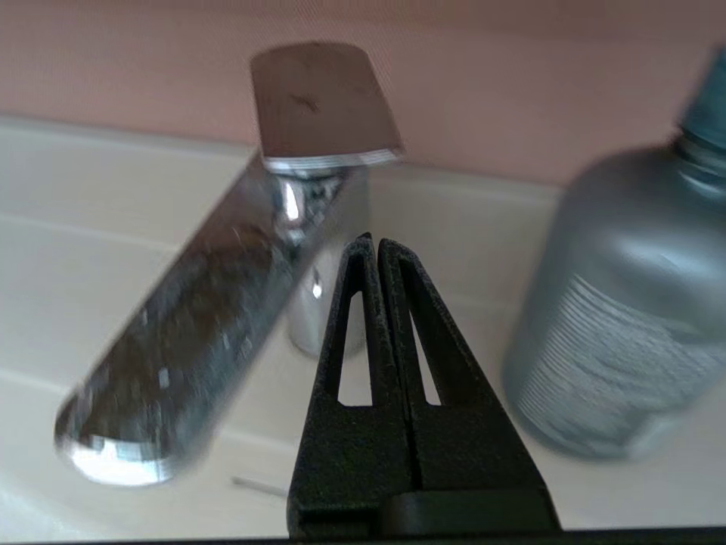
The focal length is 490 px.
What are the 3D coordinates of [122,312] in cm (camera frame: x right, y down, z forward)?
(-14.4, 2.4, 28.5)

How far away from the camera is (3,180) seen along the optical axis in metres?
0.323

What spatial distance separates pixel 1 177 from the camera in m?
0.322

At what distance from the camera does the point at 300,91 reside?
0.142m

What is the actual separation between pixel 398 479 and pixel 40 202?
35.5 cm

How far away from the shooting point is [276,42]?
8.86 inches

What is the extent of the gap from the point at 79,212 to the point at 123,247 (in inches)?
1.61

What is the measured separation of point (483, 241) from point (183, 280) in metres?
0.161

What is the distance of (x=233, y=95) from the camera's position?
0.827 ft

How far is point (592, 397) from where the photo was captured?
0.600 feet

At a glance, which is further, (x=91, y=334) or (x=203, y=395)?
(x=91, y=334)

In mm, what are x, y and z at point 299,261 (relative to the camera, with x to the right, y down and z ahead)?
(-22, -4, 163)

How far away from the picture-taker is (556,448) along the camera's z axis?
8.43 inches

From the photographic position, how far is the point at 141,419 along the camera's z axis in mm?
115

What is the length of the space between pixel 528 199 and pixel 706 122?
0.343ft

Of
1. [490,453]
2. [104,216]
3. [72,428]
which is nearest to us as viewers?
[490,453]

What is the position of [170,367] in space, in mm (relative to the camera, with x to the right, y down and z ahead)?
(-50, 25, 125)

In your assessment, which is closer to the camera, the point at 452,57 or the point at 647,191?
the point at 647,191

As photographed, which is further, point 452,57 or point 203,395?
point 452,57

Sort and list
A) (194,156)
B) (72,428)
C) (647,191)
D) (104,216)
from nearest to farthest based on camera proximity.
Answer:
(72,428) < (647,191) < (194,156) < (104,216)

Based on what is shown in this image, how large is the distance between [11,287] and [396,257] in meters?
0.302

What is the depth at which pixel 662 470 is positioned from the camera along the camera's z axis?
210 mm

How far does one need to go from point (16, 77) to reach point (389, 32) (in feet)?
0.739
